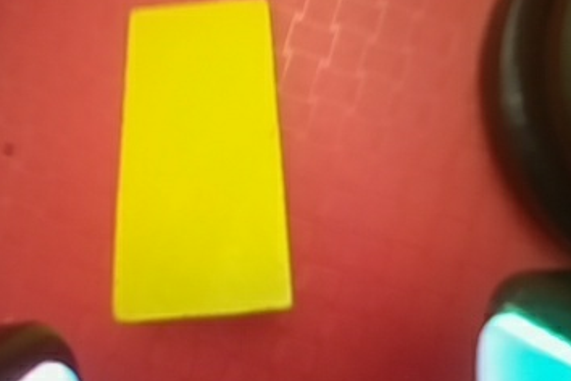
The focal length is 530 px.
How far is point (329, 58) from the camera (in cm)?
11.5
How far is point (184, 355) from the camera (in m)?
0.112
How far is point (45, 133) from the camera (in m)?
0.115
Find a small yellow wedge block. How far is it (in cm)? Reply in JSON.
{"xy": [204, 251], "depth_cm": 9.2}
